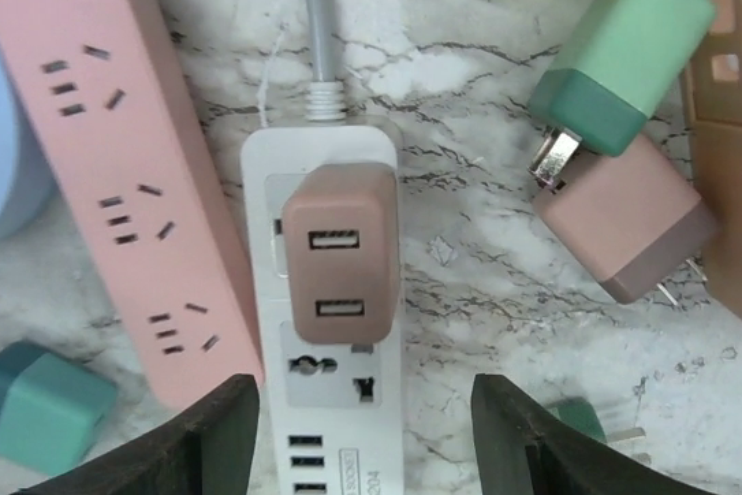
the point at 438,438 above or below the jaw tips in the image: below
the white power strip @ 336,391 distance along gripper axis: 3.3cm
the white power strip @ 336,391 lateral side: left
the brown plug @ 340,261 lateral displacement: 0.6cm left
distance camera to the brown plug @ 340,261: 14.6cm
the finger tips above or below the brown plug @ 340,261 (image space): below
